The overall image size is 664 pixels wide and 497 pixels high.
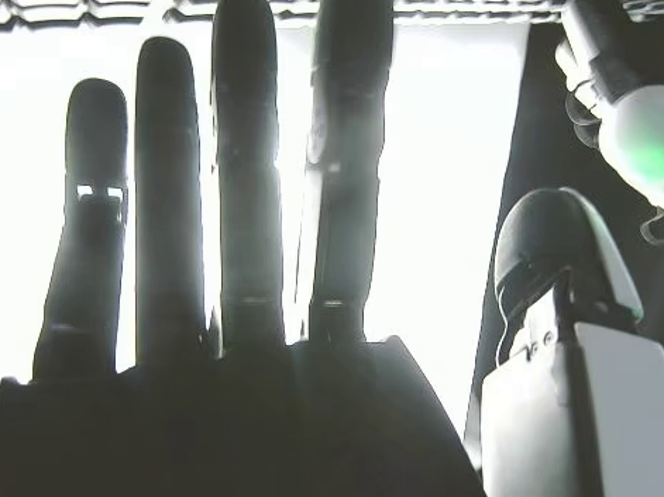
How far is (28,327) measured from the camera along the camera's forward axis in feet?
1.22

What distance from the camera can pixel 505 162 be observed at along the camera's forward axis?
0.49 meters

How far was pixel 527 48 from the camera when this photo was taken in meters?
0.45

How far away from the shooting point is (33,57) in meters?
0.30
